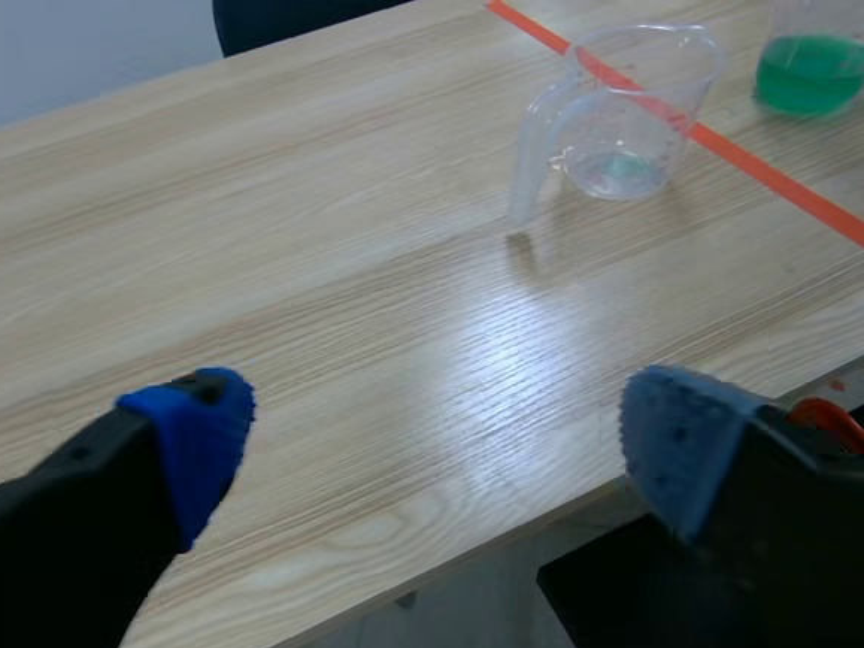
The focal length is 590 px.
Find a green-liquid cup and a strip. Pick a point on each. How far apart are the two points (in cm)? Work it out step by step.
Green-liquid cup: pixel (809, 73), depth ≈ 42.4 cm
Strip: pixel (822, 205), depth ≈ 38.2 cm
Difference across the image ≈ 11.0 cm
Depth difference = 42.4 − 38.2 = 4.2 cm
Total distance = √(difference across the image² + depth difference²) = √(11.0² + 4.2²) = 11.8 cm
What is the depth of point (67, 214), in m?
0.474
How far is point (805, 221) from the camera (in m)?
0.377
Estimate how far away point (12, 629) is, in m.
0.067
